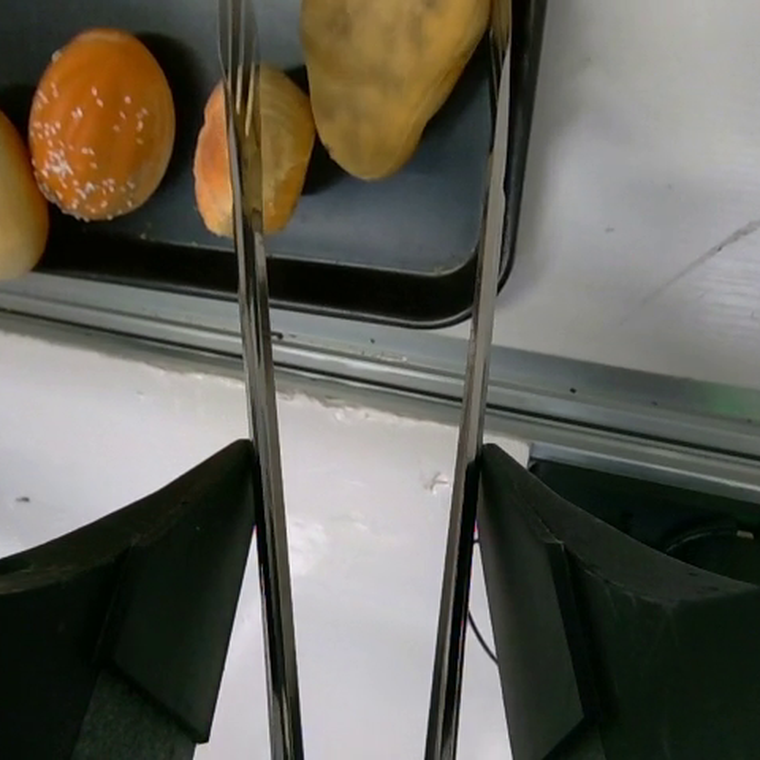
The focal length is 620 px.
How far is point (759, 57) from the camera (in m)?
0.204
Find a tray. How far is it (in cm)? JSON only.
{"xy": [377, 252], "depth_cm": 27.9}
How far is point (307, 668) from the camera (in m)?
0.462
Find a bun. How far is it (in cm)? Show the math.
Location: (102, 110)
Opposite edges: (29, 124), (174, 124)
Apparent size = 174 - 29 = 145 px
Real size: about 5.6 cm
Distance = focal length * real size / apparent size = 620 * 5.6 / 145 = 23.9 cm
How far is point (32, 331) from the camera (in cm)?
36.1
